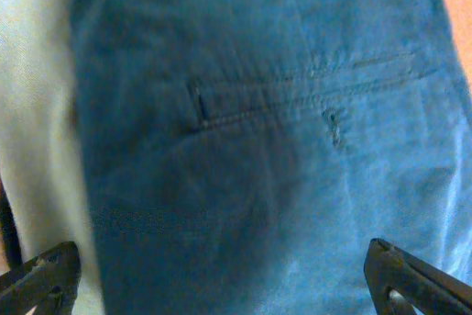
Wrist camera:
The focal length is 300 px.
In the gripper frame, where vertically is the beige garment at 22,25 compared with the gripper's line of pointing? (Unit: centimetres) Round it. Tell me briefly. Just 7 cm up.
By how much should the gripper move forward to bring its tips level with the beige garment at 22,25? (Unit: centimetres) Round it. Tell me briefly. Around 3 cm to go.
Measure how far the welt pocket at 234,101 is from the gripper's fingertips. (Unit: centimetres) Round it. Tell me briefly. Something like 6 cm.
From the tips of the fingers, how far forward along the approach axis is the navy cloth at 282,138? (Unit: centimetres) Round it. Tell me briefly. Around 5 cm to go.
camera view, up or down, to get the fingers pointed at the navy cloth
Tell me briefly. Head up to aim at the navy cloth.
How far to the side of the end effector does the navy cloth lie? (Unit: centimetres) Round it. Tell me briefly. Close to 3 cm to the right.
